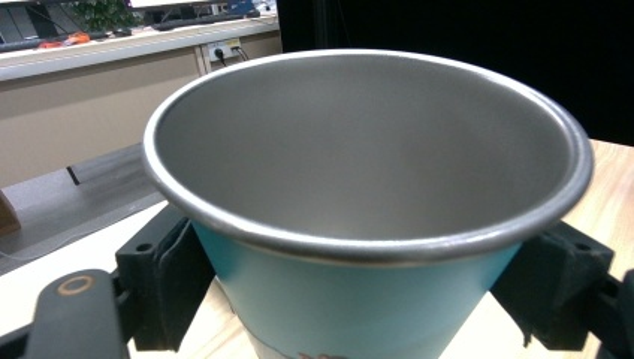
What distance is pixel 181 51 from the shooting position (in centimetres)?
146.6

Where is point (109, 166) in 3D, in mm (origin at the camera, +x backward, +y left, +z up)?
(-2056, 1321, 84)

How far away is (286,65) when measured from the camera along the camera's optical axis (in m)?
0.101

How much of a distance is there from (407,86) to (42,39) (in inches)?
70.69

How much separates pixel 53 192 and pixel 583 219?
2333mm

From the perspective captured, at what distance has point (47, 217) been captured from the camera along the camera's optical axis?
5.295 ft

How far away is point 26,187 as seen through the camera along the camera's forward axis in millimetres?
1907

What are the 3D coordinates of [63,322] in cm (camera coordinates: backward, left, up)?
(-5.2, 4.1, -2.3)

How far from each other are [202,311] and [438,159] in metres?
0.242

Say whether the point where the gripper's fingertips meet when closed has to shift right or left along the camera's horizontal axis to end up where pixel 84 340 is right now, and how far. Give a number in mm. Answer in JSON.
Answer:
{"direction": "left", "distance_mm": 45}

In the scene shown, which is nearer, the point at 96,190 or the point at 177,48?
the point at 177,48

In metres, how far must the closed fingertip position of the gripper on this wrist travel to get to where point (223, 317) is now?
0.200

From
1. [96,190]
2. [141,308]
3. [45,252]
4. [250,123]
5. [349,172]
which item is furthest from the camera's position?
[96,190]

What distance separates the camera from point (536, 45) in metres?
0.857

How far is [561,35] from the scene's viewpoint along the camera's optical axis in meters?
0.804

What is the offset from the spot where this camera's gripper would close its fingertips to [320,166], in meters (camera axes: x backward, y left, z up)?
(-0.010, 0.008, 0.012)

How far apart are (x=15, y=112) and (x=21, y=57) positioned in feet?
0.643

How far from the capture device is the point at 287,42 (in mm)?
1566

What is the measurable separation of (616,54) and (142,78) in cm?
158.7

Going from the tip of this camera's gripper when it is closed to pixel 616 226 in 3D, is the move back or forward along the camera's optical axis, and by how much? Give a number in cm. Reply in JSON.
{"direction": "forward", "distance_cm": 19.8}

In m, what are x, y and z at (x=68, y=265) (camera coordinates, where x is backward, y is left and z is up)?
(-0.330, 0.255, -0.088)

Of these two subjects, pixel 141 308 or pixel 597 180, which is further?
pixel 597 180

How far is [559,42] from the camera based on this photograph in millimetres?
813

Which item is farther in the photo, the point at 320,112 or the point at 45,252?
the point at 45,252

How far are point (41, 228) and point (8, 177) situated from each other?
1.429 ft

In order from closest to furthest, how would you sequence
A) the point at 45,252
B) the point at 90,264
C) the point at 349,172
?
the point at 349,172, the point at 90,264, the point at 45,252

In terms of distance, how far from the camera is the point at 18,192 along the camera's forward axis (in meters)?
1.867
